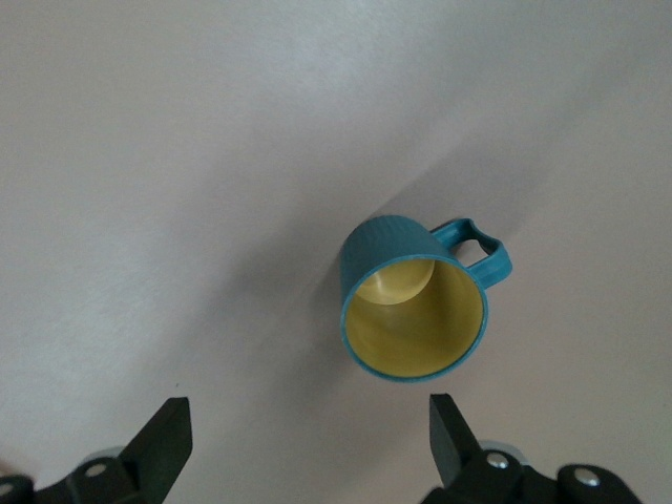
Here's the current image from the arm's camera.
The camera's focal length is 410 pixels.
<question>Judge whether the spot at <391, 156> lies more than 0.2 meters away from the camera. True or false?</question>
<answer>True.</answer>
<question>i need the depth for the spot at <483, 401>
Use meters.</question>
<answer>The camera is separated from the spot at <483, 401> by 0.371 meters.</answer>
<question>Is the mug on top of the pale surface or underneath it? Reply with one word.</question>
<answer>On</answer>
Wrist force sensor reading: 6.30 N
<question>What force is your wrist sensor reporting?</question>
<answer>Your wrist sensor is reporting a force of 6.30 N.</answer>
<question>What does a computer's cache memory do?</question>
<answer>It keeps frequently used data close at hand so the processor can get to it quickly.</answer>
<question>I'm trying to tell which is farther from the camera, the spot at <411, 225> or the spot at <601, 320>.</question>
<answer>Ranking the spot at <411, 225> and the spot at <601, 320> by depth, the farther comes out as the spot at <601, 320>.</answer>
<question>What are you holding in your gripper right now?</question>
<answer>Nothing</answer>
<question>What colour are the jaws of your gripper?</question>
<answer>The jaws of your gripper are black.</answer>
